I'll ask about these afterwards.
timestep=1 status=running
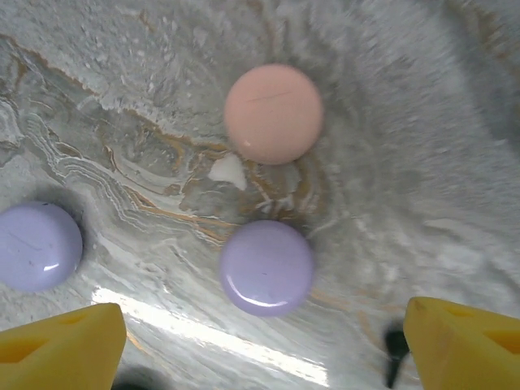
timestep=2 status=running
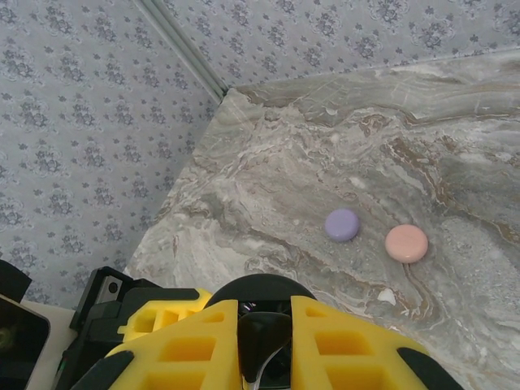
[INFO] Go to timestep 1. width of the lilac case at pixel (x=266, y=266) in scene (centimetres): 4.7
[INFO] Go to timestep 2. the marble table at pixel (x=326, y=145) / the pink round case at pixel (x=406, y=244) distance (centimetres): 23.9
